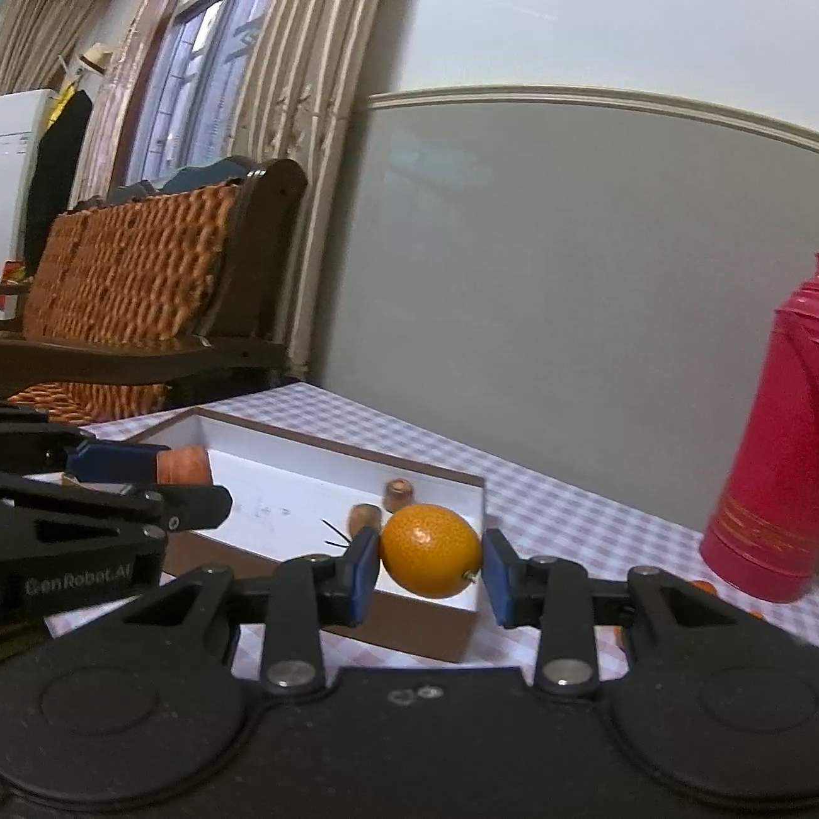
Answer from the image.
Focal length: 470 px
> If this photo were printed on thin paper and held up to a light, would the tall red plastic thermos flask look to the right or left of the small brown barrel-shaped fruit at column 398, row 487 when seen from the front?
right
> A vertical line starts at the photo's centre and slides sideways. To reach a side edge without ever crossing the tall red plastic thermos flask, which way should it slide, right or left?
left
